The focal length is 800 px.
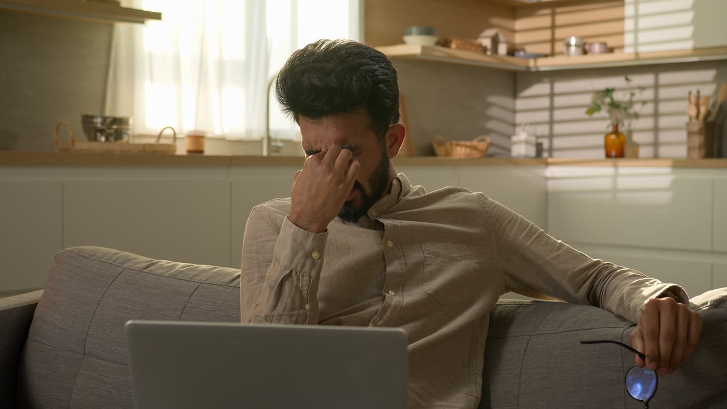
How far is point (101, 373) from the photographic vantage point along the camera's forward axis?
1.81m

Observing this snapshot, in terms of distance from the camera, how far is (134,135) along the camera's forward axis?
12.8ft

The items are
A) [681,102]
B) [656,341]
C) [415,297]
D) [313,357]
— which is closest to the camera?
[313,357]

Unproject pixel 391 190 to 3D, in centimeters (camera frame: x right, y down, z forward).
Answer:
(6, -3, 171)

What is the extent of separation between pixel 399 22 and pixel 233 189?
6.94 ft

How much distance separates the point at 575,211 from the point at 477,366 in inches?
147

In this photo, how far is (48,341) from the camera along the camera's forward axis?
191 centimetres

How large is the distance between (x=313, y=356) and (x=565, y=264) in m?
0.78

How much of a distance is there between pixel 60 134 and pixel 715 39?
3.72m

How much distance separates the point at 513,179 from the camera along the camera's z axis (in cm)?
491

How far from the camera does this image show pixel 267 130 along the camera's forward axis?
394 cm

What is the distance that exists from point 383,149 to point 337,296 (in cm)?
34

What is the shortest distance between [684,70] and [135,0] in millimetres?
3484

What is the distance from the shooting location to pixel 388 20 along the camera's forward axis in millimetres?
5031

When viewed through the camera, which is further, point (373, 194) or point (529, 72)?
point (529, 72)

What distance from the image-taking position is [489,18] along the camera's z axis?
5793 millimetres

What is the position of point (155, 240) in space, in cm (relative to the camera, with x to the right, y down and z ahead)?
(-83, 14, 319)

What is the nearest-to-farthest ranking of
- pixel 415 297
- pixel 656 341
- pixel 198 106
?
1. pixel 656 341
2. pixel 415 297
3. pixel 198 106

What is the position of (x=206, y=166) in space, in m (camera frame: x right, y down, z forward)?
(-0.66, -0.16, 3.38)

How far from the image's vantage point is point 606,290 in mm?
1508

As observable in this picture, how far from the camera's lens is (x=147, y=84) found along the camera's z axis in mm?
3922

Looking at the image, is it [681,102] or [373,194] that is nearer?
[373,194]

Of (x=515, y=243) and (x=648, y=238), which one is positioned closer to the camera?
(x=515, y=243)
